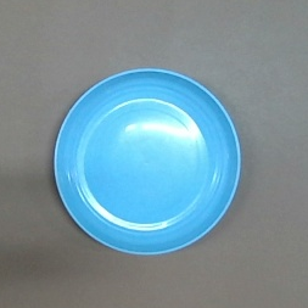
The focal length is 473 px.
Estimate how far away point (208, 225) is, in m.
0.506
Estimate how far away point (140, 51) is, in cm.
50.1
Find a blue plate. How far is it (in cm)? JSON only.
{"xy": [147, 163], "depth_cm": 51.5}
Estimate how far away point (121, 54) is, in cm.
50.2
